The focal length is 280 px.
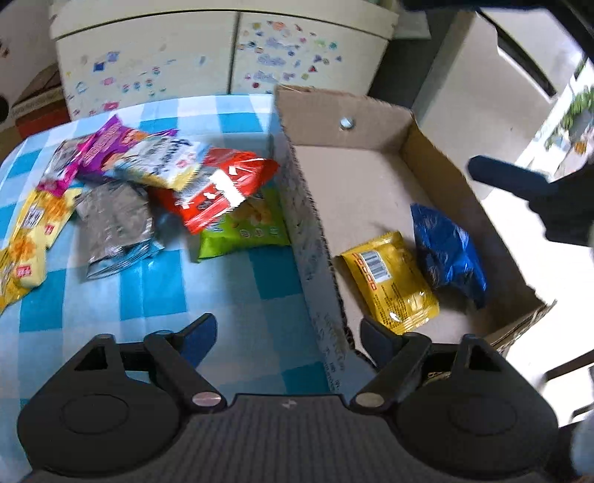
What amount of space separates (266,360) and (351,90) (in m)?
0.473

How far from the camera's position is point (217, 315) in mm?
192

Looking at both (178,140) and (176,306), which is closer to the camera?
(176,306)

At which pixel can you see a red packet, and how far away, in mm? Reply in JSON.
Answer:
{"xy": [227, 186], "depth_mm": 200}

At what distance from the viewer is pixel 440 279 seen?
197mm

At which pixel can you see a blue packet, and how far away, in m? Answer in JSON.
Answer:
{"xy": [446, 253], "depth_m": 0.200}

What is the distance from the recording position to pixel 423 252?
0.702 feet

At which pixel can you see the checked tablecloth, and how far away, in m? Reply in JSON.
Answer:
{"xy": [167, 294], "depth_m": 0.191}

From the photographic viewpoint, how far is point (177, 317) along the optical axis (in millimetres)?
184

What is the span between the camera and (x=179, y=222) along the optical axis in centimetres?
22.6

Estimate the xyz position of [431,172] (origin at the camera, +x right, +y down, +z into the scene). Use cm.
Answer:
(17.2, -10.1, 29.2)

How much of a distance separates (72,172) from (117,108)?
0.177 meters

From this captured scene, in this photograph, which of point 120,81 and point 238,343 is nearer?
point 238,343

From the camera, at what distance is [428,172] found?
11.63 inches

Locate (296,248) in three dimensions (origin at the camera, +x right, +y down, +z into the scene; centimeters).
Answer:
(0.6, -0.6, 21.6)

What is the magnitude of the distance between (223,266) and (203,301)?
0.033 m

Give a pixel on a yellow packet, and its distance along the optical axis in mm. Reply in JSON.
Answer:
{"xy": [390, 279], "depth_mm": 208}

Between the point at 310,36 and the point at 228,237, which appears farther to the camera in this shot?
the point at 310,36

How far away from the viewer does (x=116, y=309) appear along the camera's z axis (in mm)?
175

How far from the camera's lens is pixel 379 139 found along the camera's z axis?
31.8 cm

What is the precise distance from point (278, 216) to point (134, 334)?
0.153m

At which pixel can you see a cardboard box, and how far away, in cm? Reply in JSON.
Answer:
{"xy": [334, 112], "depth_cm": 27.5}
